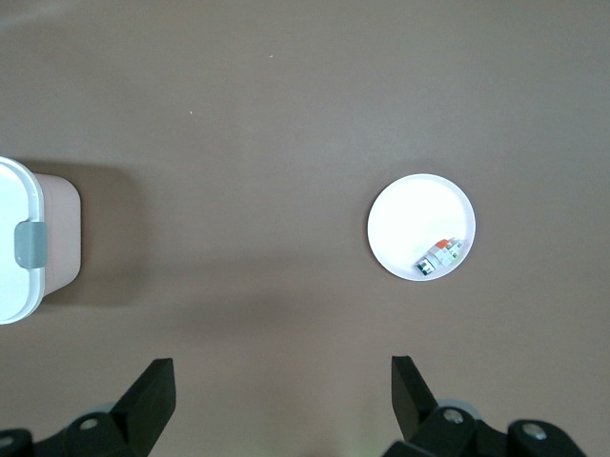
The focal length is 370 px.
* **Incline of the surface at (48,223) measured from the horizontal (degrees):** 70 degrees
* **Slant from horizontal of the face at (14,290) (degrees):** 1 degree
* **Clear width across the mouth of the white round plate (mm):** 167 millimeters
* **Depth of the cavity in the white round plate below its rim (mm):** 11 millimeters
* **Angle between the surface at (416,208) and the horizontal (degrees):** 1 degree
